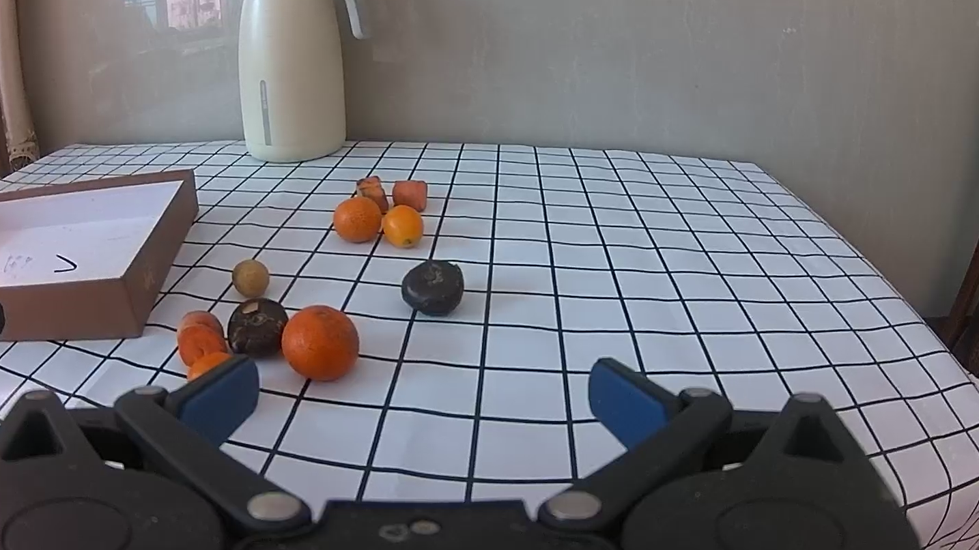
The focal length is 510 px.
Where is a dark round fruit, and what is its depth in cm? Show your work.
Position in the image: (432, 286)
Endpoints: (401, 287), (463, 287)
Size in pixels = 463 - 401 = 62 px
True size ~ 4.1 cm
Distance from the camera = focal length * true size / size in pixels = 510 * 4.1 / 62 = 33.7 cm
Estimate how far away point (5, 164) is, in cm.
71.1
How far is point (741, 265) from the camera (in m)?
0.378
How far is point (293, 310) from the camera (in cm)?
33.8
